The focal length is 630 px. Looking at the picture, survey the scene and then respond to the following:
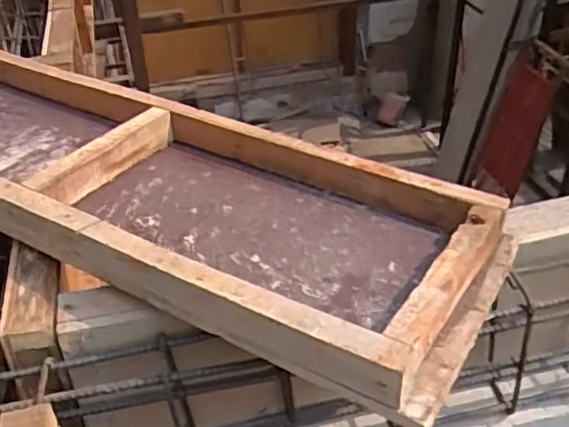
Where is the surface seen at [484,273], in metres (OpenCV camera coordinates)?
(0.251, 0.075, 0.830)

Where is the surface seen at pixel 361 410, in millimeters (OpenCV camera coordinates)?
(119, 311, 1028)

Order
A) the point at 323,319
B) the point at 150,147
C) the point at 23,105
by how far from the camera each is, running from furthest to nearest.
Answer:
the point at 23,105 > the point at 150,147 > the point at 323,319

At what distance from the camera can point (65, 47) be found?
1.534 metres

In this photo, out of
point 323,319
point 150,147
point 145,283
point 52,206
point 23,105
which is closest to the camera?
point 323,319

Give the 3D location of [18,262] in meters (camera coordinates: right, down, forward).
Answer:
(-0.386, 0.071, 0.891)

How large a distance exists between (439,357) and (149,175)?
531mm

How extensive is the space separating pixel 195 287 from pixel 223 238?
6.46 inches

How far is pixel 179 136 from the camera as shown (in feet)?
3.550

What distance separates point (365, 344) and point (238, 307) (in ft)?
0.471

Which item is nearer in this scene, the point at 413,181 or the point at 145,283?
the point at 145,283

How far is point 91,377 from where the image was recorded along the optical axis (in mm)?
806

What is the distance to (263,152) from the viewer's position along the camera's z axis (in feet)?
3.369

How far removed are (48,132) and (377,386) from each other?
30.53 inches

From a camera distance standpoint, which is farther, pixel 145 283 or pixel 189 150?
pixel 189 150

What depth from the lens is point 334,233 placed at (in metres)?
0.901

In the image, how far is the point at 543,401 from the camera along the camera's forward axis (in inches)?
40.53

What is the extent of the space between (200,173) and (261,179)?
10.0 cm

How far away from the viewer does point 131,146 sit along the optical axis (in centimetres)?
102.0

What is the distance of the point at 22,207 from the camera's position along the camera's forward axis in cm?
84.9

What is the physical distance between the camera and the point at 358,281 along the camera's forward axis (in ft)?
2.691

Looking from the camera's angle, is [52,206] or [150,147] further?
[150,147]

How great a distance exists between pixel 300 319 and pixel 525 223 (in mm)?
447
